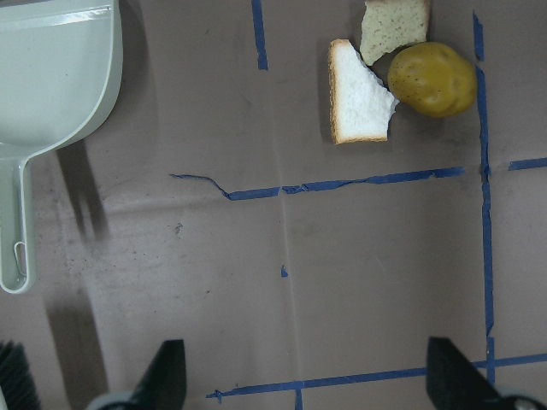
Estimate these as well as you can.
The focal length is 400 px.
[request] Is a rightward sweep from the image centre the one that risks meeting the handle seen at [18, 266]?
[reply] No
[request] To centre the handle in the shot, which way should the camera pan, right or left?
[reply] Left
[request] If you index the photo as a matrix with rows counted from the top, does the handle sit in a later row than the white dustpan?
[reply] Yes
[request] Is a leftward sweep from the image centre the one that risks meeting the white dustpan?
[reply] Yes
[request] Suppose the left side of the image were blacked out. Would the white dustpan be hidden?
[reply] Yes
